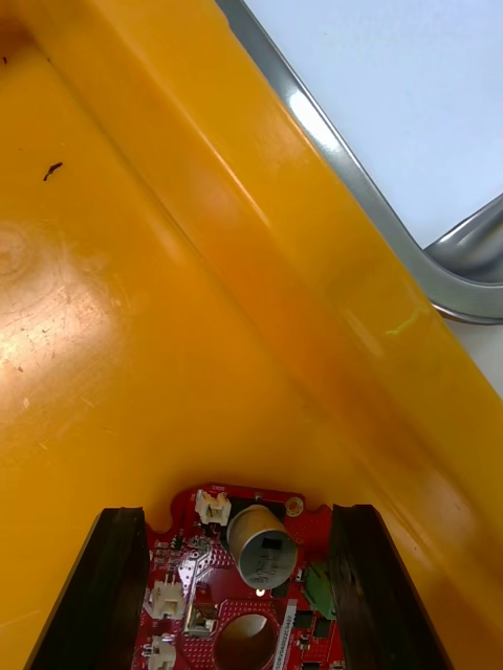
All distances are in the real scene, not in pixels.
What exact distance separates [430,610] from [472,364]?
111 mm

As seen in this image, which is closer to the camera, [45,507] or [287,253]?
[287,253]

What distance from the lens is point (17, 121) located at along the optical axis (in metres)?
0.125

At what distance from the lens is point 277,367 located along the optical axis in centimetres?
13.1

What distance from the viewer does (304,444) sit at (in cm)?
13.2

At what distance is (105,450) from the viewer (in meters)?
0.125

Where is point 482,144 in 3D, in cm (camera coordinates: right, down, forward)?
(8.3, -6.2, 14.0)

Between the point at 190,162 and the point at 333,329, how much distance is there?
0.137 feet

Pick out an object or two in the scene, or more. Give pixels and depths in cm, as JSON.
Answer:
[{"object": "round red circuit board", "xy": [224, 607], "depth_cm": 11.7}]

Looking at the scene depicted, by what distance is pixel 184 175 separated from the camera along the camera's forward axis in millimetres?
87

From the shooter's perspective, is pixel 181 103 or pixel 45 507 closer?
pixel 181 103

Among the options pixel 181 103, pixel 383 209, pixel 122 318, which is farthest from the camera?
pixel 122 318

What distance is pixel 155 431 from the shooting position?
0.417 feet

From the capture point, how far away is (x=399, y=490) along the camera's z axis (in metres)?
0.115

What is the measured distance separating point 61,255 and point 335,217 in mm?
92

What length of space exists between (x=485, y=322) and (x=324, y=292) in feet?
0.220

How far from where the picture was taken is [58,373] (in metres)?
0.124

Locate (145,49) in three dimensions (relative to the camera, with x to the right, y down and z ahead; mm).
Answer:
(-15, -44, 65)
